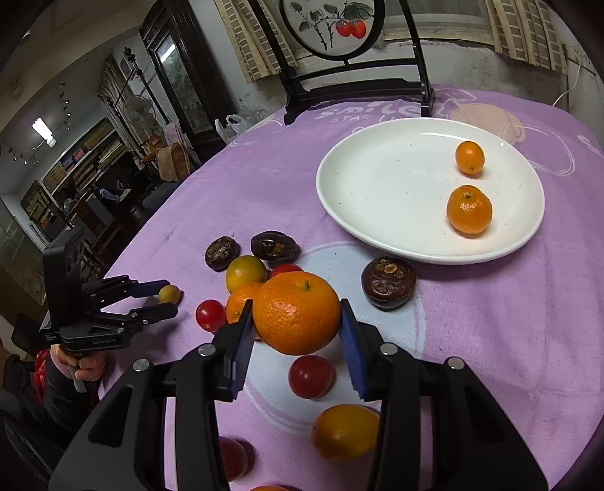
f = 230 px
- the orange seen at x=296, y=306 width, estimated: 0.04 m
